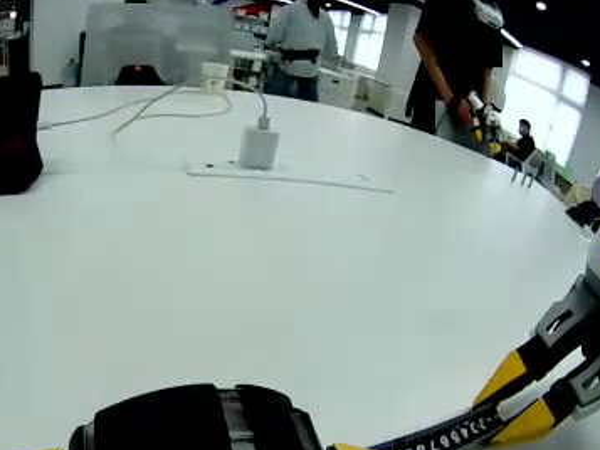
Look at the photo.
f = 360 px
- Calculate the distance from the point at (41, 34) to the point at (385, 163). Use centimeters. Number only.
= 514.7
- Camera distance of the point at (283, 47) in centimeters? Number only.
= 272.7
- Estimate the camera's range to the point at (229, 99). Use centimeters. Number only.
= 84.9
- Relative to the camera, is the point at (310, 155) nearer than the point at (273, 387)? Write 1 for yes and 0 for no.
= 0
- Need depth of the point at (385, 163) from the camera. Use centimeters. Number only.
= 68.5
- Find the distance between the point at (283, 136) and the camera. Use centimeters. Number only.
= 65.0
